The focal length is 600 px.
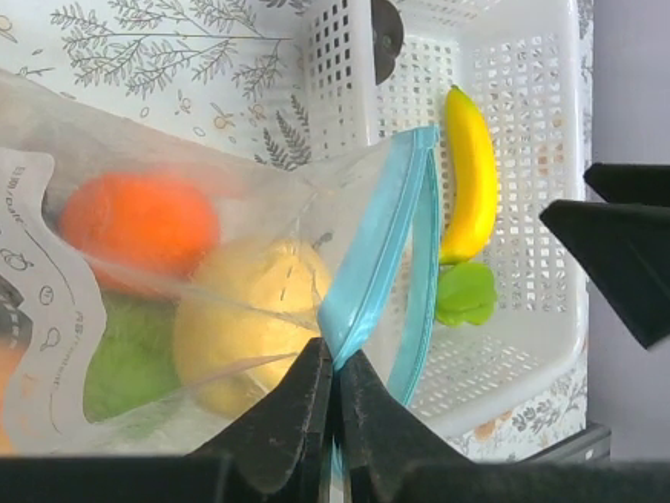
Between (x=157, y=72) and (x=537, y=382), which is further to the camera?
(x=537, y=382)

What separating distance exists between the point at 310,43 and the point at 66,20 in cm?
16.5

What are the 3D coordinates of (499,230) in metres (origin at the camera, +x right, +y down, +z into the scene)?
(0.159, -0.020, 0.584)

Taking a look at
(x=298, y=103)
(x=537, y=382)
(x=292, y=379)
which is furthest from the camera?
(x=537, y=382)

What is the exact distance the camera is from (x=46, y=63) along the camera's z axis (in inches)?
13.43

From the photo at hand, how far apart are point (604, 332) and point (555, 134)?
39.0 cm

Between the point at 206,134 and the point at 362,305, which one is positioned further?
the point at 206,134

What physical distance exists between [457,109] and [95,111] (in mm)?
313

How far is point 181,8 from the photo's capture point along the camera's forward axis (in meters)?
0.394

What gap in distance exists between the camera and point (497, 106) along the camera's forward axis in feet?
1.848

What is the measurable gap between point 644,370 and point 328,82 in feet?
2.022

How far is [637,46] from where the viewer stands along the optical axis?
76.9 cm

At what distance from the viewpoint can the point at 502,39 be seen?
549 mm

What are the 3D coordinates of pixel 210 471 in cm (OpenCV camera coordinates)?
(-0.7, 1.2, 3.2)

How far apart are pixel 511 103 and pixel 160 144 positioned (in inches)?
13.04

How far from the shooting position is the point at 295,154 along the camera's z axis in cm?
45.5

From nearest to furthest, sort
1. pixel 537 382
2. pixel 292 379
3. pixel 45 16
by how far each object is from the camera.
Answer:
1. pixel 292 379
2. pixel 45 16
3. pixel 537 382

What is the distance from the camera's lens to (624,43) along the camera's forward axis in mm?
780

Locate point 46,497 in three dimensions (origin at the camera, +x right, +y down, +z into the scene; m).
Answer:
(-0.015, 0.013, 0.031)

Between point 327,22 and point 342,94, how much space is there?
56mm

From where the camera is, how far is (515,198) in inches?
22.50

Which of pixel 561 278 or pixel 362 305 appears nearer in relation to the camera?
pixel 362 305

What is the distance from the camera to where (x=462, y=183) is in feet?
1.816
